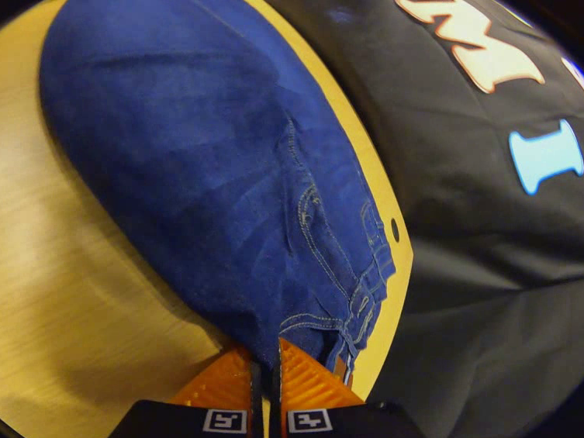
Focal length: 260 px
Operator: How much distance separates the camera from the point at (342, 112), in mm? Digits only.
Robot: 467
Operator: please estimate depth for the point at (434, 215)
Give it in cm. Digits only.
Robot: 61.7
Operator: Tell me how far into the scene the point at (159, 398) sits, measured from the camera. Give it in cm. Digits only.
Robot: 7.5
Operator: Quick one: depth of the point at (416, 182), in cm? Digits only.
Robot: 59.2
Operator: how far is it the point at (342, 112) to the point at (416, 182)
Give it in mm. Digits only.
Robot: 288
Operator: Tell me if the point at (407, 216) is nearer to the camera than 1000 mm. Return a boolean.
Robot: true
